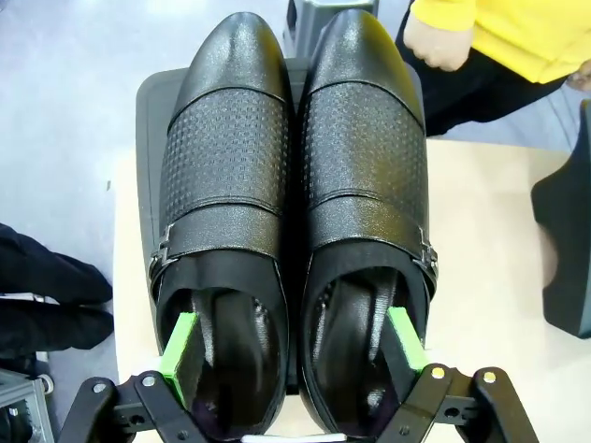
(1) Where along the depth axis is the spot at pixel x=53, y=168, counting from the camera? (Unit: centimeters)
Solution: In this image, the depth of the spot at pixel x=53, y=168 is roughly 120.8 cm.
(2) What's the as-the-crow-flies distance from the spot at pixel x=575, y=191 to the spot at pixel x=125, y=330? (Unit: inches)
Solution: Between the spot at pixel x=575, y=191 and the spot at pixel x=125, y=330, the distance is 19.1 in.
